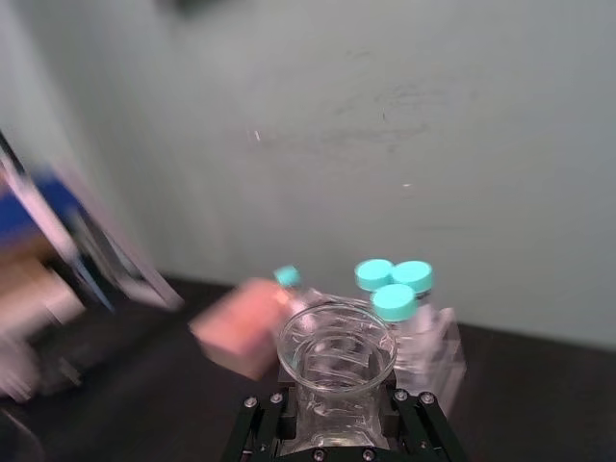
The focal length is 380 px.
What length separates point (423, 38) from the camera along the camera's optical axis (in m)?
0.559

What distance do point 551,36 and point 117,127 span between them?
109.7cm

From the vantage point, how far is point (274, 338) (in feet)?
1.504

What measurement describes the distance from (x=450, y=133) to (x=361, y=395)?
562 mm

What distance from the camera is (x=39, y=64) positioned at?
1.199 metres

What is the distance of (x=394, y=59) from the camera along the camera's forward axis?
0.598m

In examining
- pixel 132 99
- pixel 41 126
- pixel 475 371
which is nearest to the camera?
pixel 475 371

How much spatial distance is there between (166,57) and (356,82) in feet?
1.611

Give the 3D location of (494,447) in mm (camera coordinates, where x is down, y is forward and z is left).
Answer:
(169, 295, -147)

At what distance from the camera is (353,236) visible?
825 millimetres

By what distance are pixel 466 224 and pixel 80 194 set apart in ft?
2.095

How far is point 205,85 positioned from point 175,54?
0.331 feet

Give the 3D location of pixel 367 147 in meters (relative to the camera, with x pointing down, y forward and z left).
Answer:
(-0.155, 0.701, -0.110)

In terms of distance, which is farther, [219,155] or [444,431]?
[219,155]

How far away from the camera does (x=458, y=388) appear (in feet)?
1.145

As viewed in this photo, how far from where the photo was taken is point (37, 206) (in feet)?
1.717

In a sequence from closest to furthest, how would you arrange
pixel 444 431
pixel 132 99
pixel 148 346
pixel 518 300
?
pixel 444 431 → pixel 148 346 → pixel 518 300 → pixel 132 99

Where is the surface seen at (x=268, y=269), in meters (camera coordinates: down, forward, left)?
(0.104, 1.062, 0.110)

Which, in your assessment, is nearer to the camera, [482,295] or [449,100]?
[449,100]

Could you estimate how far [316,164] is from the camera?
2.576ft

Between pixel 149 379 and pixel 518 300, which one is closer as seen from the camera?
pixel 149 379

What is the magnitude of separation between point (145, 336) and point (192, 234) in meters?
0.647

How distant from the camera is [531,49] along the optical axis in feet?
1.630
